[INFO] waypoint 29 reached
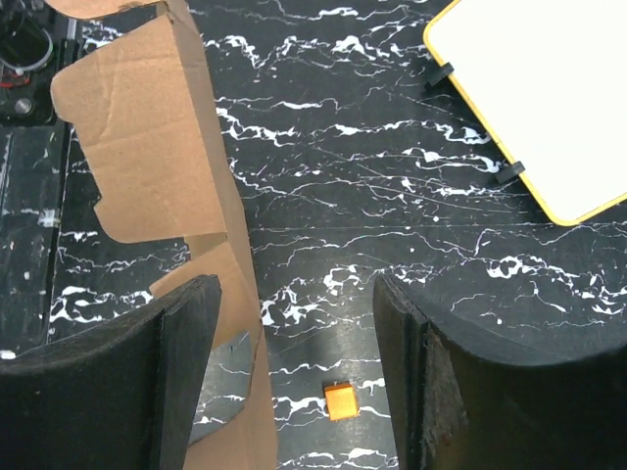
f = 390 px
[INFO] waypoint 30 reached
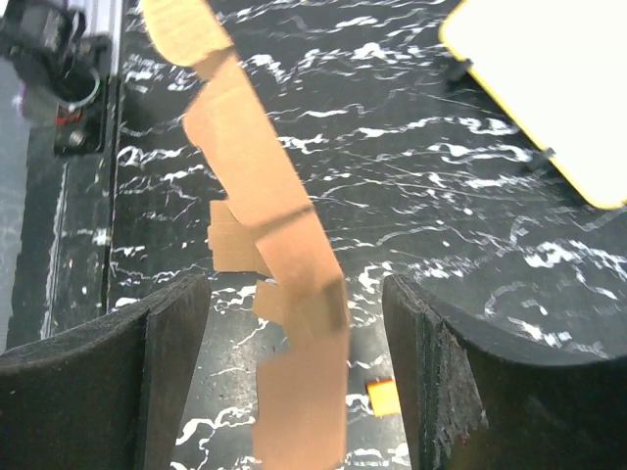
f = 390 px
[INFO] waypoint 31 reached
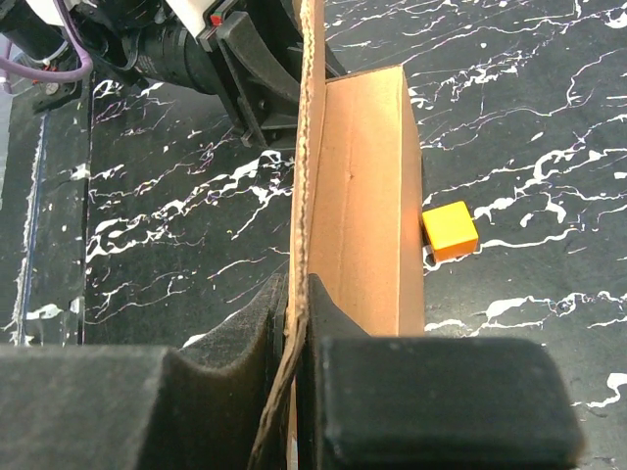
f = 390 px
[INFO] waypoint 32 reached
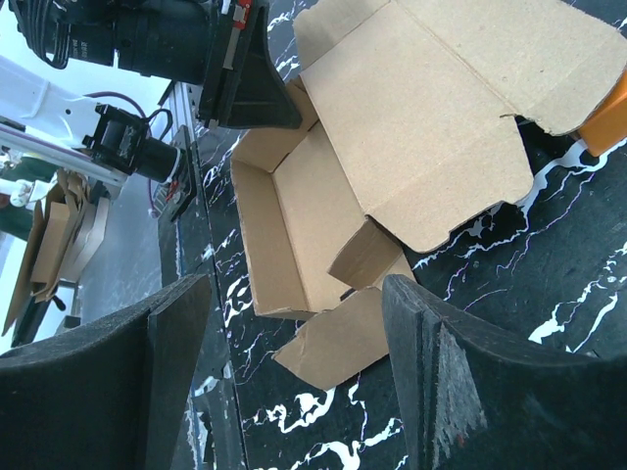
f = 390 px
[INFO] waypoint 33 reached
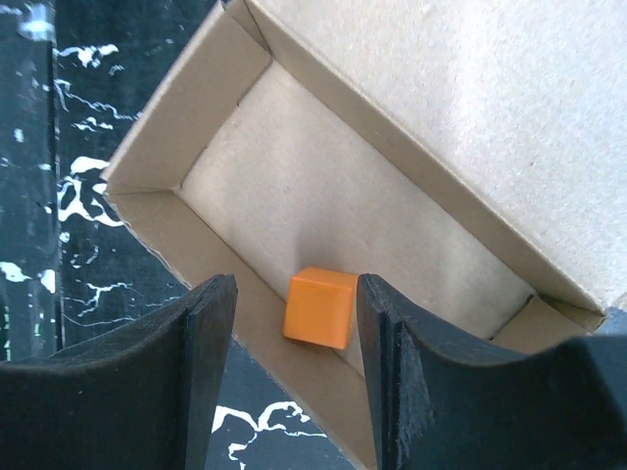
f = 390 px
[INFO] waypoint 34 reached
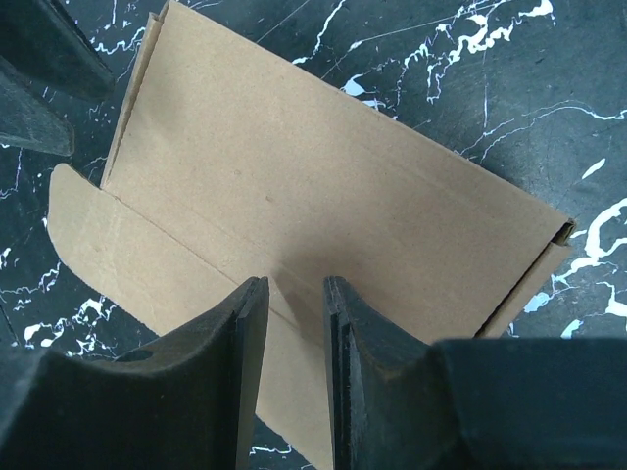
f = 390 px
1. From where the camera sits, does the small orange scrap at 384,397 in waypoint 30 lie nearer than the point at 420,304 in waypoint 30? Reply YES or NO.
NO
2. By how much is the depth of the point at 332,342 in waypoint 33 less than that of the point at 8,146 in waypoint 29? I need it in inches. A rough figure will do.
12 inches
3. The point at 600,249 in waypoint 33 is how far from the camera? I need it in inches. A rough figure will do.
approx. 5 inches
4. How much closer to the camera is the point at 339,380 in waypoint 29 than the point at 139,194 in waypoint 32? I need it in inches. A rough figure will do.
14 inches
